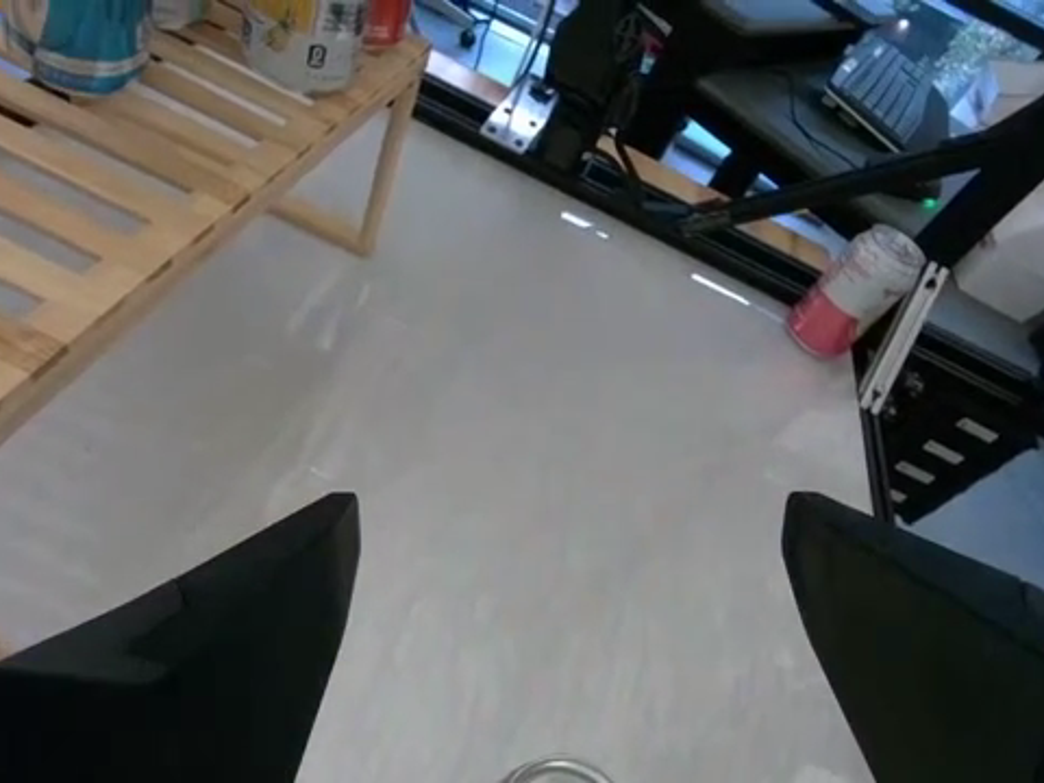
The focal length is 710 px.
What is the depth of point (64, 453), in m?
0.37
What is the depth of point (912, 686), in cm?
7.6
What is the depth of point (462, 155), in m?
0.70
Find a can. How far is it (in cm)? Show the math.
Position in the image: (303, 33)
Edge pixels: (244, 46), (359, 46)
Span in pixels = 359 - 244 = 115 px
Physical span: about 5.6 cm
Depth = focal length * physical span / span in pixels = 710 * 5.6 / 115 = 34.6 cm
